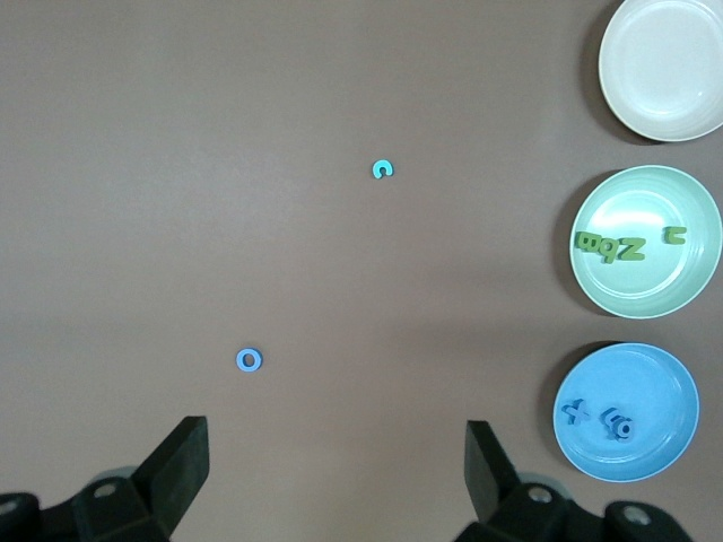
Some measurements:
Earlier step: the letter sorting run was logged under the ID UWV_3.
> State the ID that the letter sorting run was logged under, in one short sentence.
The letter sorting run was logged under the ID UWV_3.
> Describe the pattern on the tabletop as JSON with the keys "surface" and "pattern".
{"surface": "tabletop", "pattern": "plain"}
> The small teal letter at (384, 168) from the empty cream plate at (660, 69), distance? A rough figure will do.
about 376mm
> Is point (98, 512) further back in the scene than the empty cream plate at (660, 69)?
no
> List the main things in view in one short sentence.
Three plates, several small green and blue letters, and two black gripper fingers are on or above a plain grey-brown surface.
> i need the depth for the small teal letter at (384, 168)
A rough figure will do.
about 566mm
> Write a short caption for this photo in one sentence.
A robot gripper faces a table where colourful letters are being sorted onto plates.
